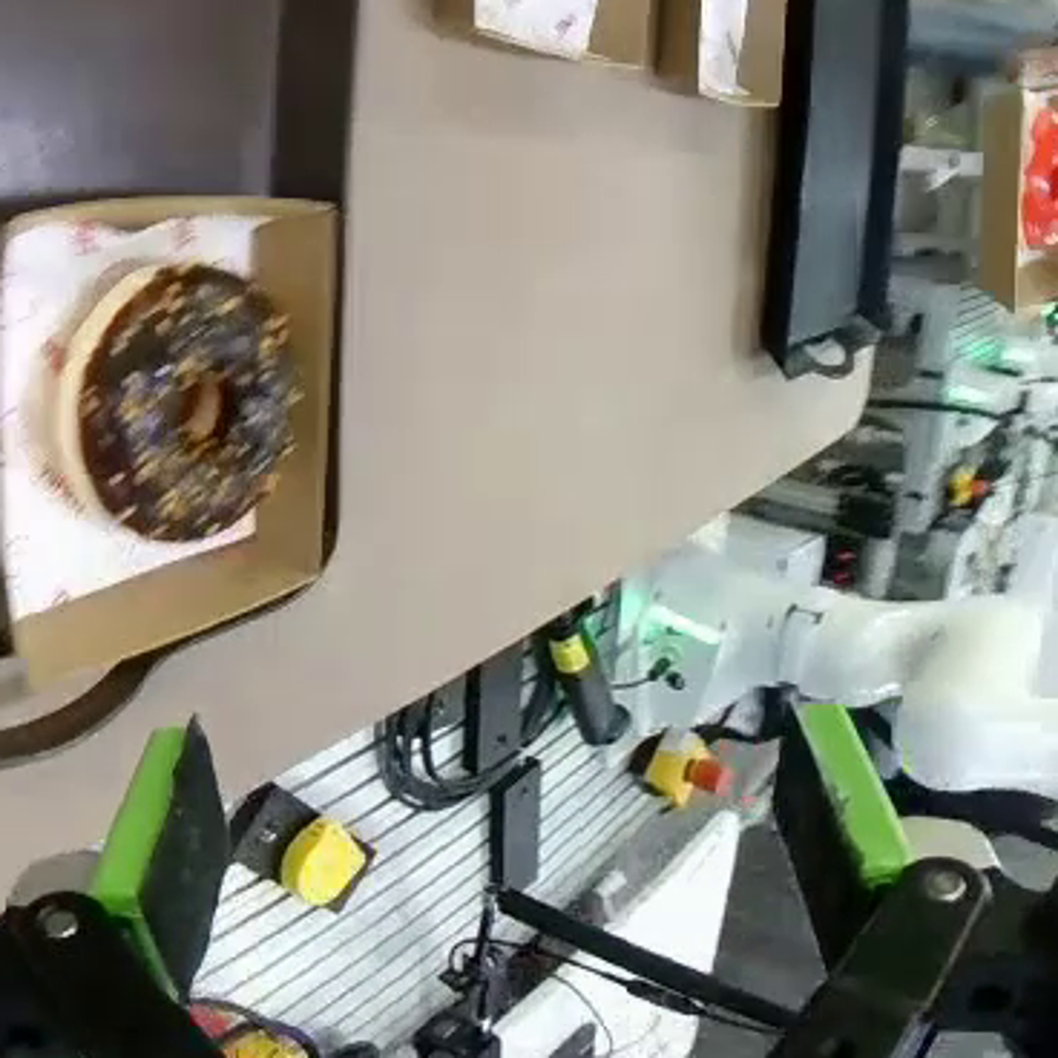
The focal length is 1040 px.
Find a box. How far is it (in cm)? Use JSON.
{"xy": [622, 21], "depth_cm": 54.8}
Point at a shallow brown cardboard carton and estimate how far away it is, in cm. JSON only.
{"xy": [205, 590], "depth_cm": 36.1}
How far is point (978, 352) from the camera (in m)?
2.552
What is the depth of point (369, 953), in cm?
76.7
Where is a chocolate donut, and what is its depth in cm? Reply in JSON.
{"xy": [179, 389], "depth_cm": 32.2}
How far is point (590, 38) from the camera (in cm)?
53.3
